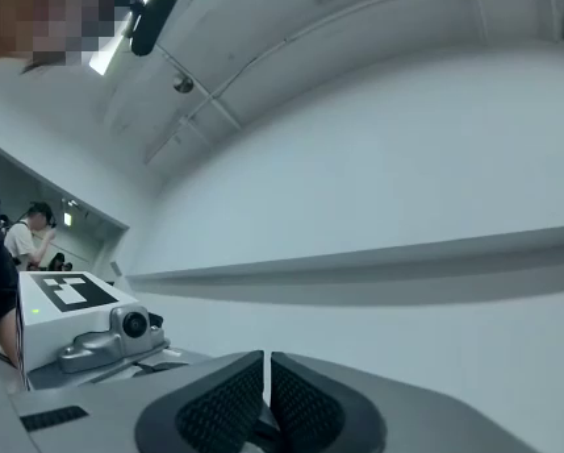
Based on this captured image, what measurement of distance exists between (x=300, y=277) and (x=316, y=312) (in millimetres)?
194

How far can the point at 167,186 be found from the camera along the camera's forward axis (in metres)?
2.729

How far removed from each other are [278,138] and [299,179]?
0.575m

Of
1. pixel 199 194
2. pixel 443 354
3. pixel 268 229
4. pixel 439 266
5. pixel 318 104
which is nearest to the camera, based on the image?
pixel 443 354

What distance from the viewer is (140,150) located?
261.8 centimetres

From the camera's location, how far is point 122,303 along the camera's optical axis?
11.6 cm

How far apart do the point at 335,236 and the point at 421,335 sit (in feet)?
1.528

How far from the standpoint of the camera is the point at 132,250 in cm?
223.8

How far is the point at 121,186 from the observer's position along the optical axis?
2.342 metres

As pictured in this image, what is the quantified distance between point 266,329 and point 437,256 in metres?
0.781

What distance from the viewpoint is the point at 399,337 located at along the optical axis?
0.564 m

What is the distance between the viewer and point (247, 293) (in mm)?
1049

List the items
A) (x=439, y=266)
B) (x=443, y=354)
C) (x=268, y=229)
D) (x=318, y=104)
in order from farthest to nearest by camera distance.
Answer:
(x=318, y=104), (x=268, y=229), (x=439, y=266), (x=443, y=354)

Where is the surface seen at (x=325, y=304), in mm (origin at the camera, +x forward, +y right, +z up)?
(779, 184, -322)

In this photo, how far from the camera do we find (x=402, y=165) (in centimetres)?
75.6

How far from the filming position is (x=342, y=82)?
144.0cm

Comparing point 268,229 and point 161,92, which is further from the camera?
point 161,92

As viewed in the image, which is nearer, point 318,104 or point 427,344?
point 427,344

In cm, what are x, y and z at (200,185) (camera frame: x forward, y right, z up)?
(188.4, -79.8, 42.4)

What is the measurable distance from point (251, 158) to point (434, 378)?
1.639 metres

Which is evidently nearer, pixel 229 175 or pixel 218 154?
pixel 229 175

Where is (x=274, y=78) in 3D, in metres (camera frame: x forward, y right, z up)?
(1.615, -0.054, 1.331)

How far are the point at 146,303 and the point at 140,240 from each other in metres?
1.055
